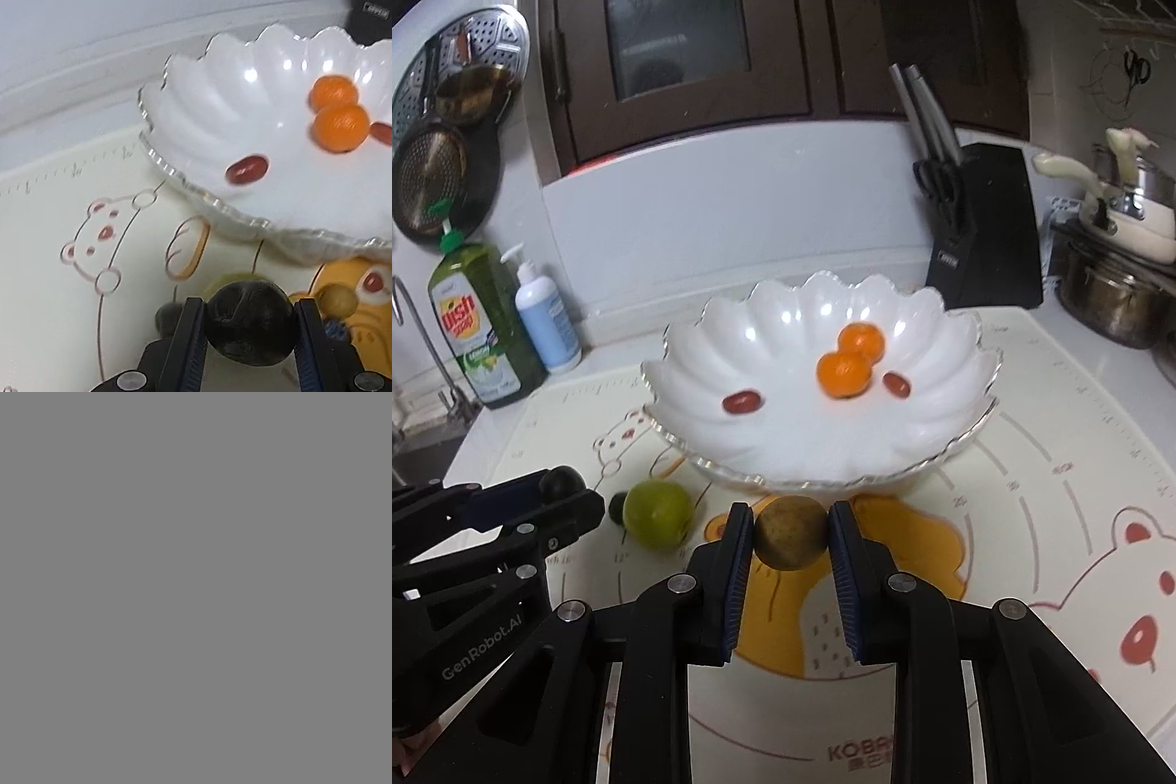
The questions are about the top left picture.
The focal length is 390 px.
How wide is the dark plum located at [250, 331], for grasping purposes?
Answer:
roughly 2.7 cm
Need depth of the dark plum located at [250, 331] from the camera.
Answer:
roughly 10.6 cm
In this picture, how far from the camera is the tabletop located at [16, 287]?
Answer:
roughly 23.9 cm
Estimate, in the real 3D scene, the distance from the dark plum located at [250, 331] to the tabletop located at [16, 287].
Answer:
roughly 21.6 cm
